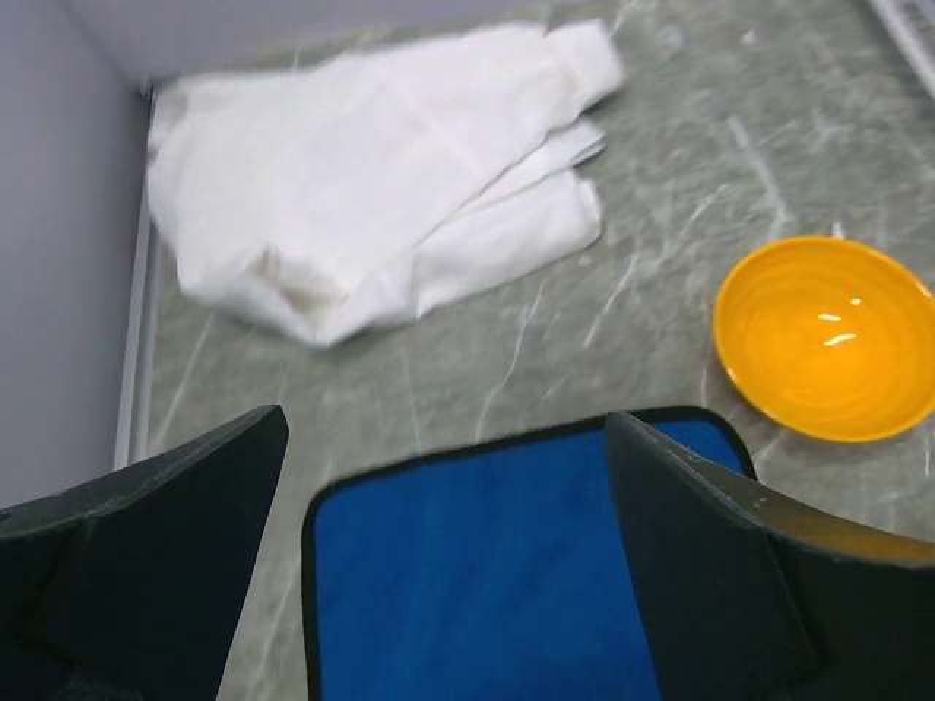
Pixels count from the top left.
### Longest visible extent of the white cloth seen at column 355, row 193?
32.8 centimetres

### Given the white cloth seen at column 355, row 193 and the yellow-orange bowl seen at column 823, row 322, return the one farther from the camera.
the white cloth

